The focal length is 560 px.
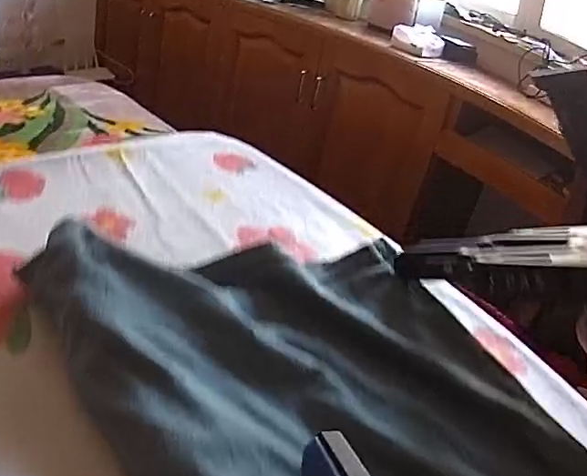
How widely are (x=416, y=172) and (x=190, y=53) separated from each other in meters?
0.860

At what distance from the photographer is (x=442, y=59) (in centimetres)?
144.8

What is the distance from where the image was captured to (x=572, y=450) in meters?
0.242

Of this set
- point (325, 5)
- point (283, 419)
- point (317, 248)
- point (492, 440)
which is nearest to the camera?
point (283, 419)

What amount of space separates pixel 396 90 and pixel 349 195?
32.5 cm

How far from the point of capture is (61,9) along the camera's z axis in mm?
1906

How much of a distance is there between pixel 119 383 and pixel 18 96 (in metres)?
1.230

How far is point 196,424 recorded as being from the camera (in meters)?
0.194

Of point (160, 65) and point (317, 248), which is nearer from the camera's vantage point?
point (317, 248)

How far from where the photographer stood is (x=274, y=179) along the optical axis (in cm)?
43.5

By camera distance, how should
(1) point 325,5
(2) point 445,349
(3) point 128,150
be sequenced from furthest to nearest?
(1) point 325,5
(3) point 128,150
(2) point 445,349

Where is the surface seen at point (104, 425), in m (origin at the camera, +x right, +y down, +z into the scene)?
(-0.070, 0.071, 0.196)

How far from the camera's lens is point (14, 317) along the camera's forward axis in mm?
240

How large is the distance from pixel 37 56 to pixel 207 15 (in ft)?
2.361

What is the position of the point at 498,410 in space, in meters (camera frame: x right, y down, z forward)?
(0.104, 0.078, 0.255)

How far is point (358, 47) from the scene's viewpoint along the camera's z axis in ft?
4.587

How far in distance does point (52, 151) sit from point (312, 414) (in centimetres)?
91.2

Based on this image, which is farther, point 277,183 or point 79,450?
point 277,183

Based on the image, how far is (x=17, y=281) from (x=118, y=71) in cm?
197.9

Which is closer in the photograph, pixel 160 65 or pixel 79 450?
pixel 79 450

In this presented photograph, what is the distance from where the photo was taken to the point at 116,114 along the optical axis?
1.228 m

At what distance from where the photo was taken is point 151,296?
0.794 feet

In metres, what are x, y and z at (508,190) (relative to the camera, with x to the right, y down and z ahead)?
(0.498, -0.115, 1.228)
